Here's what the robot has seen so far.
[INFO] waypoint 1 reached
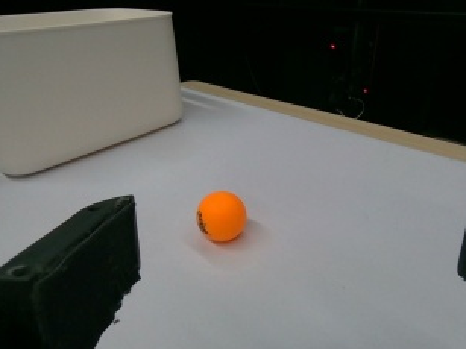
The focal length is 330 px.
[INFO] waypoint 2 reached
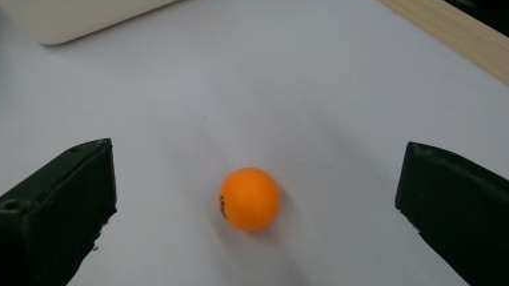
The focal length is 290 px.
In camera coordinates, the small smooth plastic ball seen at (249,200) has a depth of 17.0 centimetres.
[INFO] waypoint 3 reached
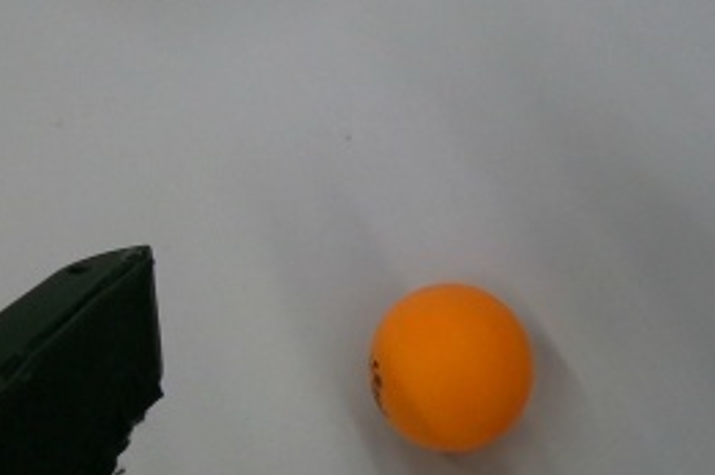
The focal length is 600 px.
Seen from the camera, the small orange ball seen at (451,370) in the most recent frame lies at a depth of 12.9 centimetres.
